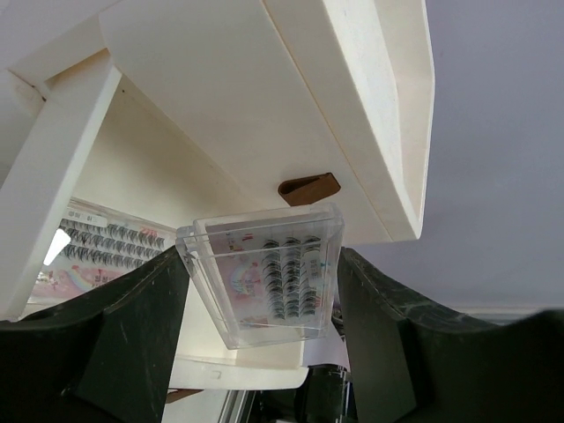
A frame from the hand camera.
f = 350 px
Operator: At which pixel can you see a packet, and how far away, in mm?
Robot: <269, 282>, 150 millimeters
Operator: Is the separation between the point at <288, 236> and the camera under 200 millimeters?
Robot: Yes.
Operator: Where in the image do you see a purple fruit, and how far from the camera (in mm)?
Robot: I don't see any purple fruit in this image.
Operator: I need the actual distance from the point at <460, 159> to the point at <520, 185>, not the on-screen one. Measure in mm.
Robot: 93 millimeters.
